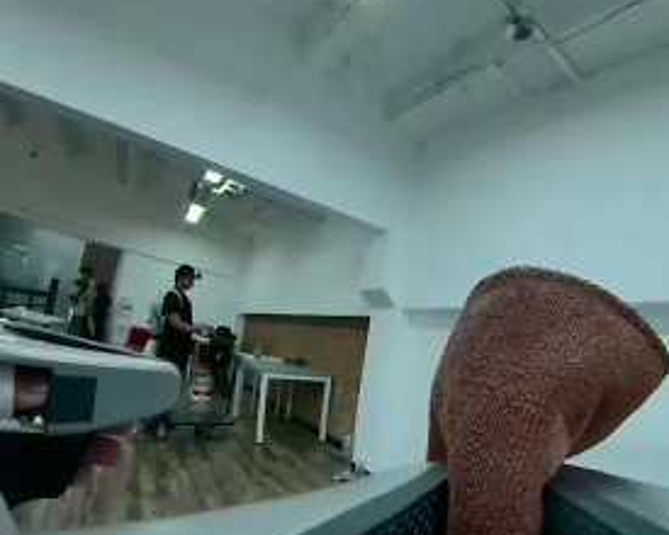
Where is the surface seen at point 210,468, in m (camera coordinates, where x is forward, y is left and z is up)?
(2.731, 1.016, -1.442)

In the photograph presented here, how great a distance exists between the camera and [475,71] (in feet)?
7.230

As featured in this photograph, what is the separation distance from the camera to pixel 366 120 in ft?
9.890

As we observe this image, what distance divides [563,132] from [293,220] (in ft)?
15.078

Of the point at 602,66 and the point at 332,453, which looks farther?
the point at 332,453

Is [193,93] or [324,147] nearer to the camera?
[193,93]

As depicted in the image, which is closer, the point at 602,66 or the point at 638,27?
the point at 638,27

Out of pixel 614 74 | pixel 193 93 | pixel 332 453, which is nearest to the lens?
pixel 614 74

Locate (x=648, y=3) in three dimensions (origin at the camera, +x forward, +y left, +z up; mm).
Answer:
(1209, -1450, 1477)

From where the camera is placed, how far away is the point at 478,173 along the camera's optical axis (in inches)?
97.77

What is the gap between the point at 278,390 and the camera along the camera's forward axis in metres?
5.114

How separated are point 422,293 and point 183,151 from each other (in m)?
1.846

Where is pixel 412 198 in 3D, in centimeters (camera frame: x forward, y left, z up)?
(314.6, -64.0, 60.4)

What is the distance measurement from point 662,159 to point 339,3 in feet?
7.445

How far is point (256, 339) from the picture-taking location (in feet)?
21.861

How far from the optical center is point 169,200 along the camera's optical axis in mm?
6891

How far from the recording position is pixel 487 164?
94.87 inches

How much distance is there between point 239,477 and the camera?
8.551ft

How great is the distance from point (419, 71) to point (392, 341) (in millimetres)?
2120

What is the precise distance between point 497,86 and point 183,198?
233.99 inches

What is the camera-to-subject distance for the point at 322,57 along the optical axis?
8.896 feet

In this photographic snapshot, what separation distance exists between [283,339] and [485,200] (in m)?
3.884

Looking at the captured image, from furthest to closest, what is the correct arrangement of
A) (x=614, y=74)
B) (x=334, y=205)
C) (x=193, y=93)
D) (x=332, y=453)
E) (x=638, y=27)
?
(x=332, y=453)
(x=334, y=205)
(x=193, y=93)
(x=614, y=74)
(x=638, y=27)
